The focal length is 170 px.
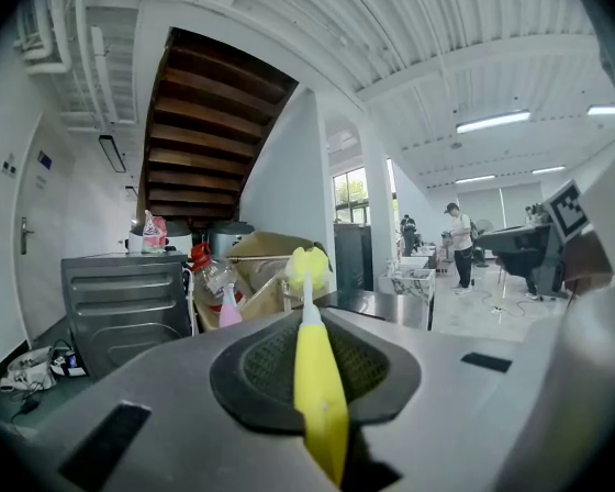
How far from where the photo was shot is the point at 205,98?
1005 millimetres

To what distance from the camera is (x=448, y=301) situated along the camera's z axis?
220.0cm

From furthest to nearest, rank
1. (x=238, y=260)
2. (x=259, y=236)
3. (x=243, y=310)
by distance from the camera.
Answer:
(x=259, y=236), (x=238, y=260), (x=243, y=310)

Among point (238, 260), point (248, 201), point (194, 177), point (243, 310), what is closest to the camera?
point (243, 310)

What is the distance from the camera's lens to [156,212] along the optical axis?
1.672m

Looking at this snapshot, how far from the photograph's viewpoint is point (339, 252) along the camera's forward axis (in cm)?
151.9

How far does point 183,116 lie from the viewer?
3.356 feet

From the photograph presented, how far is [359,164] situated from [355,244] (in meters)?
3.173

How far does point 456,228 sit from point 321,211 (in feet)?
9.546

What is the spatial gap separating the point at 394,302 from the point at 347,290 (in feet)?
1.070

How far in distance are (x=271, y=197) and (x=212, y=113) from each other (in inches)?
42.44

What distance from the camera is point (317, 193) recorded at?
1326 mm

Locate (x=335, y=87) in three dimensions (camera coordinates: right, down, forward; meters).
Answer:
(0.271, -1.538, 1.181)

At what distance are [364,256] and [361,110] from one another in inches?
68.30

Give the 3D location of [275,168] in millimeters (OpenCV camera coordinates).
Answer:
(-374, -882, 1746)

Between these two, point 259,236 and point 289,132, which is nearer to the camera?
point 259,236

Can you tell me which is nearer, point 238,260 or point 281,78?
point 238,260

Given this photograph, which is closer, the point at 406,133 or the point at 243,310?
the point at 243,310

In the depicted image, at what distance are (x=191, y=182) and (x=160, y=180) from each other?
360 millimetres

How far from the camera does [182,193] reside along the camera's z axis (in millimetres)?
1743

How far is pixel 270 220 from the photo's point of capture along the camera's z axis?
1.852 meters

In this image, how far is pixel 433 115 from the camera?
168.9cm

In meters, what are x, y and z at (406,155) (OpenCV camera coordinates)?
(2.186, -1.953, 2.964)
